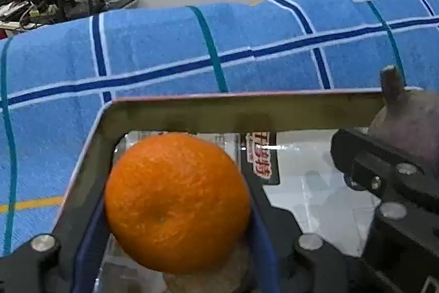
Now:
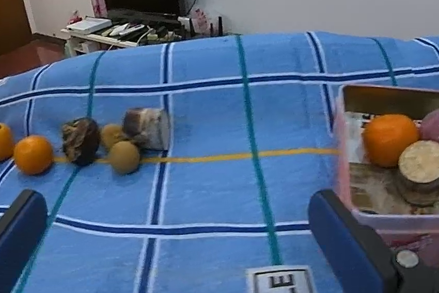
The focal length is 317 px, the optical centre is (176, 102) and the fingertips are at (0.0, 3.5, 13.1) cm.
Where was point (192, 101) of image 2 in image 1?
out of view
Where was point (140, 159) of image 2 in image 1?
out of view
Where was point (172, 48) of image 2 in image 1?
out of view
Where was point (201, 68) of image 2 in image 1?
out of view
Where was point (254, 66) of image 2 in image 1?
[20, 80]
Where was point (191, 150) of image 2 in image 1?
out of view
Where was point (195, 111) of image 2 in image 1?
out of view
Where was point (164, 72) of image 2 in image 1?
out of view
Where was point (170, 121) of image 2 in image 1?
out of view
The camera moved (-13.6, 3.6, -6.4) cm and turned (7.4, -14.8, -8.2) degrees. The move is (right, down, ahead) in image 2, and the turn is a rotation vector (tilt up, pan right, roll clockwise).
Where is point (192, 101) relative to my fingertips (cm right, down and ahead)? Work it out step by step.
In image 1: out of view, so can't triangulate
Estimated depth: about 30.3 cm
Right of the camera = (x - centre x) * depth / focal length = (192 - 176) * 30.3 / 317 = 1.5 cm
Down from the camera = (y - centre y) * depth / focal length = (101 - 102) * 30.3 / 317 = -0.1 cm
Offset = (right, down, depth) - fingertips = (1.5, -0.1, 30.3) - (0.0, 3.5, 13.1) = (1.5, -3.6, 17.2) cm
Between the fingers? no
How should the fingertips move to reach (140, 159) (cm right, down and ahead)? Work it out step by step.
In image 1: out of view, so can't triangulate
Estimated depth: about 26.5 cm
Right of the camera = (x - centre x) * depth / focal length = (140 - 176) * 26.5 / 317 = -3.0 cm
Down from the camera = (y - centre y) * depth / focal length = (159 - 102) * 26.5 / 317 = 4.8 cm
Offset = (right, down, depth) - fingertips = (-3.0, 4.8, 26.5) - (0.0, 3.5, 13.1) = (-3.0, 1.3, 13.4) cm
Between the fingers? no
